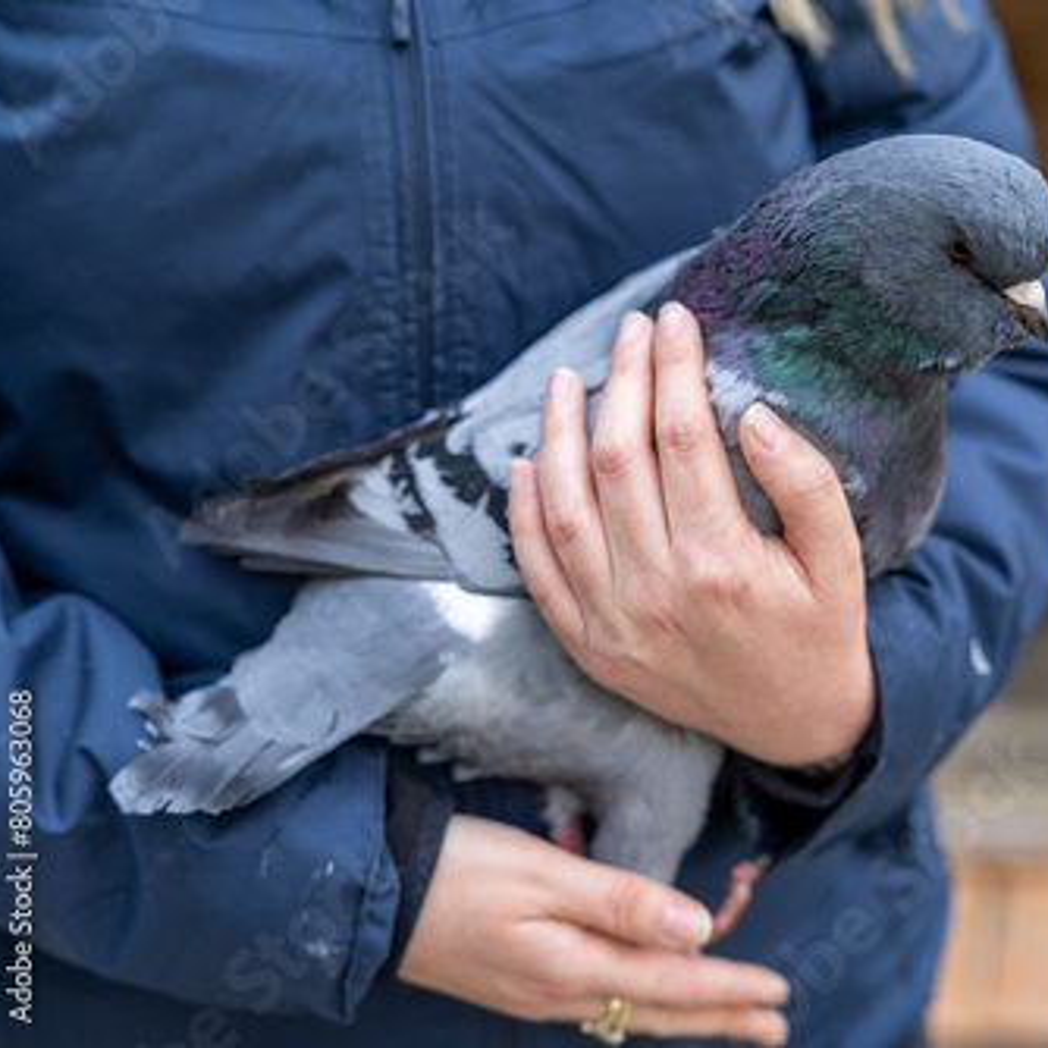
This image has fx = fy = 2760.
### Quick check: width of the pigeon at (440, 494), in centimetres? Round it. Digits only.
15

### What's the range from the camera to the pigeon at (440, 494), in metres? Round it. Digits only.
0.91

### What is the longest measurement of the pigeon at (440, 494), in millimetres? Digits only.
360

